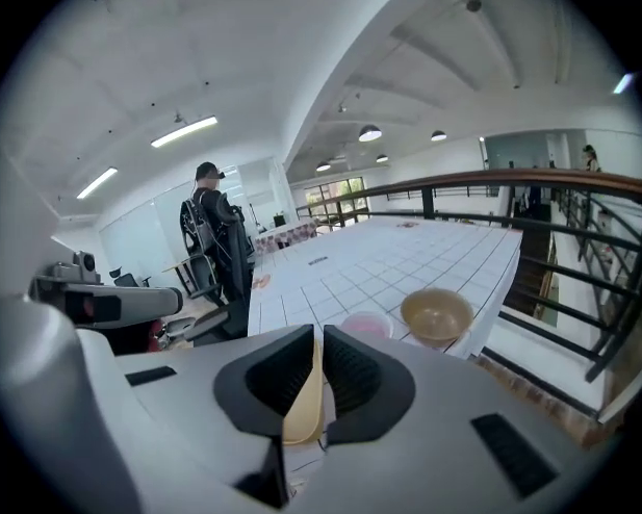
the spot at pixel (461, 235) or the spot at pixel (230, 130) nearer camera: the spot at pixel (461, 235)
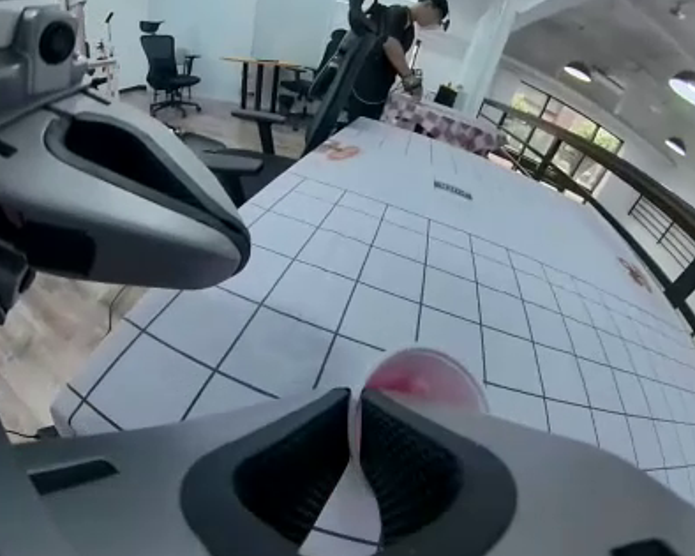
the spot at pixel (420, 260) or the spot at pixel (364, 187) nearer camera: the spot at pixel (420, 260)
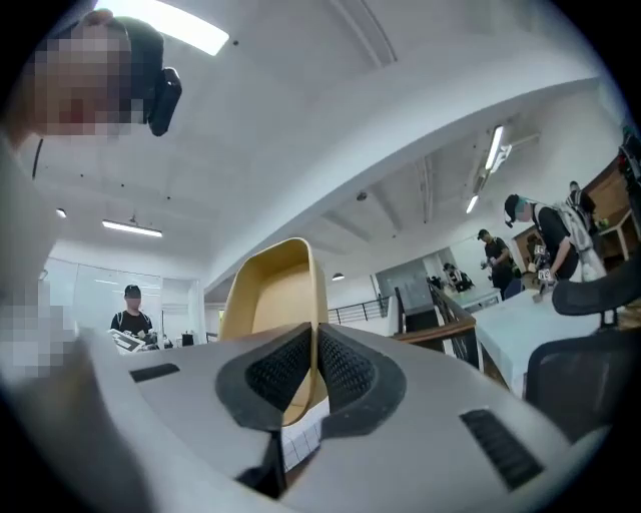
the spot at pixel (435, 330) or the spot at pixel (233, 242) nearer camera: the spot at pixel (435, 330)
